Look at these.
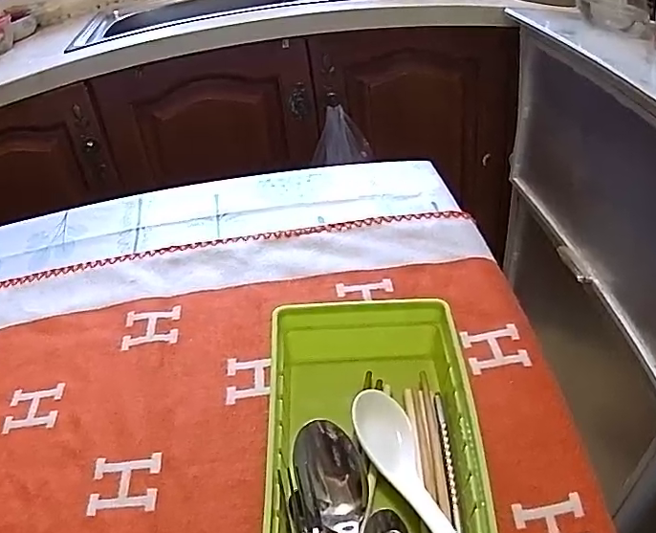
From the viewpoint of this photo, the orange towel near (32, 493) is 33.0 cm away.
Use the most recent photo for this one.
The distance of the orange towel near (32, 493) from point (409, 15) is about 90.4 cm.
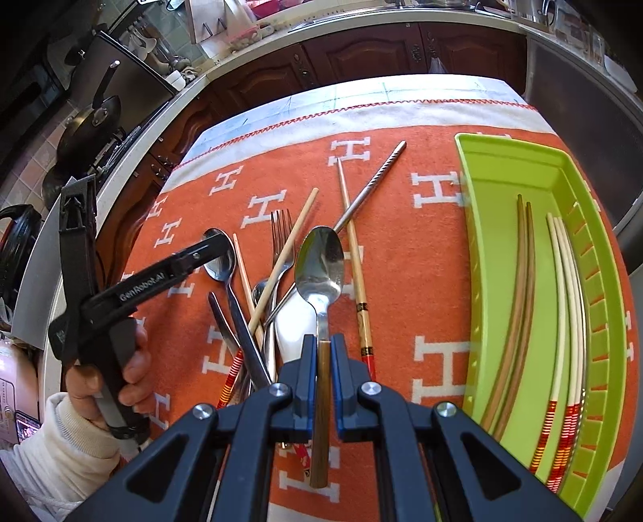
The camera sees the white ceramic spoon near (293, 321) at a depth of 16.5 cm.
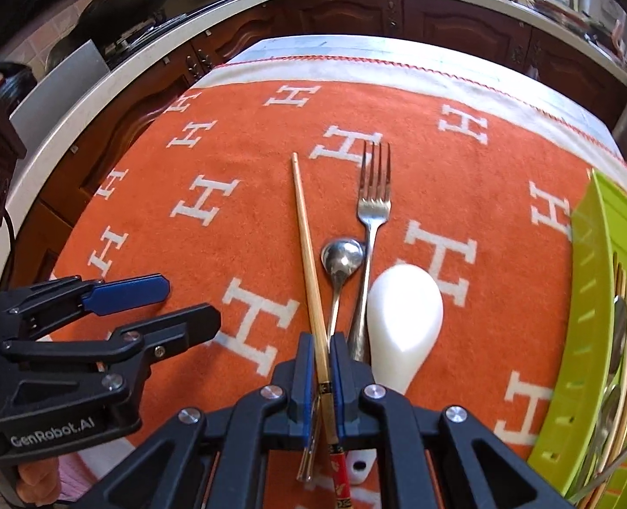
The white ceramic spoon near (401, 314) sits 11.8 cm from the camera.
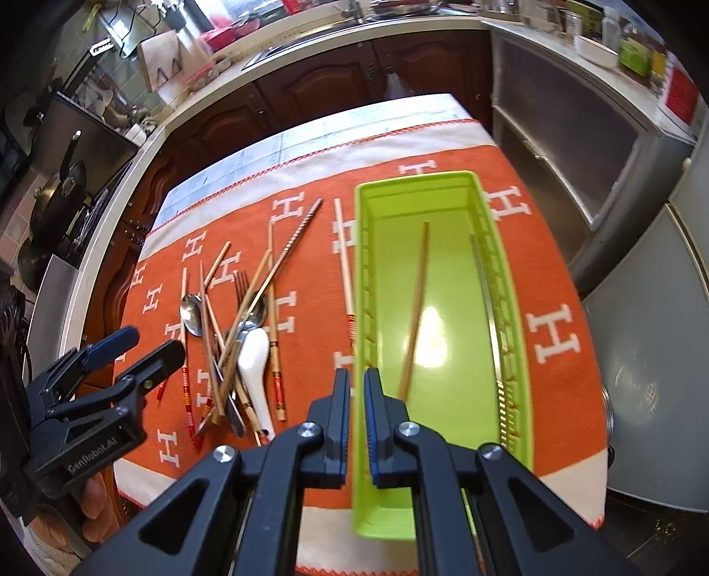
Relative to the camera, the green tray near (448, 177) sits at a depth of 22.9 cm.
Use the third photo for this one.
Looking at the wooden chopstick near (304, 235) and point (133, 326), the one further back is the wooden chopstick near (304, 235).
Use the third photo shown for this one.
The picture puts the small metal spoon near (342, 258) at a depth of 14.7 cm.
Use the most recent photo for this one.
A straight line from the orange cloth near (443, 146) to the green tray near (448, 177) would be 12.2 cm long.
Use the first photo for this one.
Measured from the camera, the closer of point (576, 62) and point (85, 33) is point (576, 62).
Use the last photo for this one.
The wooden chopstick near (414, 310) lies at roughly 23.2 cm from the camera.
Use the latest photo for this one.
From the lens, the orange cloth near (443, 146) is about 30.6 cm away.
